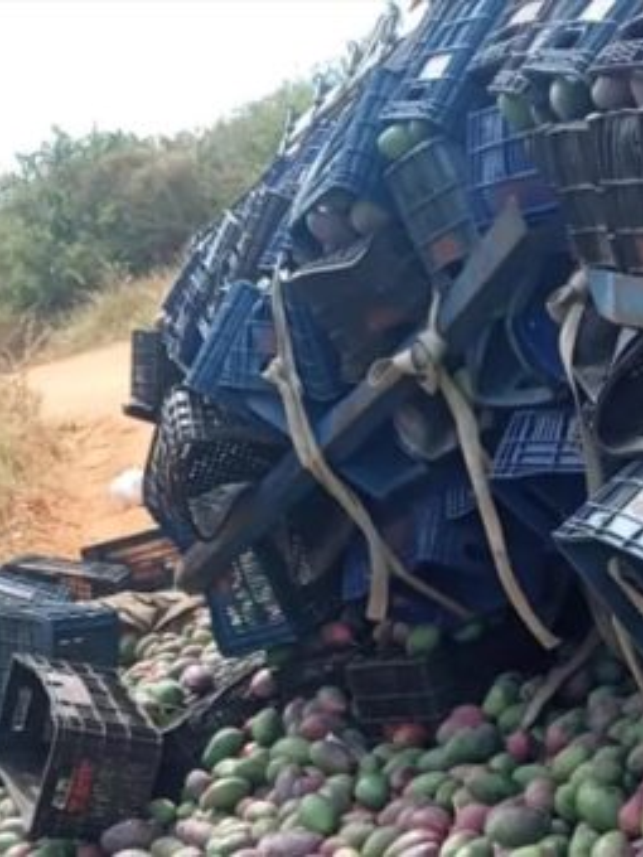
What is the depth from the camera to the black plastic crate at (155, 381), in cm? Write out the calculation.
Edge pixels: (159, 328), (149, 422)
True span across the line of sight ≈ 29.5 cm
Apparent span = √((159 - 149)² + (422 - 328)²) = 95 px
Focal length ≈ 1610 px
Depth = focal length × true span / apparent span = 1610 × 29.5 / 95 = 499.9 cm
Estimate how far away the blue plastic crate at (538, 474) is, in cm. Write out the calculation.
Edge pixels: (548, 407), (547, 542)
True span across the line of sight ≈ 28.1 cm
Apparent span = √((548 - 547)² + (542 - 407)²) = 135 px
Depth = focal length × true span / apparent span = 1610 × 28.1 / 135 = 335.1 cm
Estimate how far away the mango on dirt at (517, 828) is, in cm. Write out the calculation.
Edge pixels: (484, 826), (550, 826)
True span across the line of sight ≈ 12.7 cm
Apparent span = 550 - 484 = 66 px
Depth = focal length × true span / apparent span = 1610 × 12.7 / 66 = 309.8 cm
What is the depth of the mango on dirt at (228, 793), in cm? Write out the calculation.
Edge pixels: (207, 808), (242, 777)
True span across the line of sight ≈ 11.2 cm
Apparent span = √((242 - 207)² + (808 - 777)²) = 47 px
Depth = focal length × true span / apparent span = 1610 × 11.2 / 47 = 383.7 cm
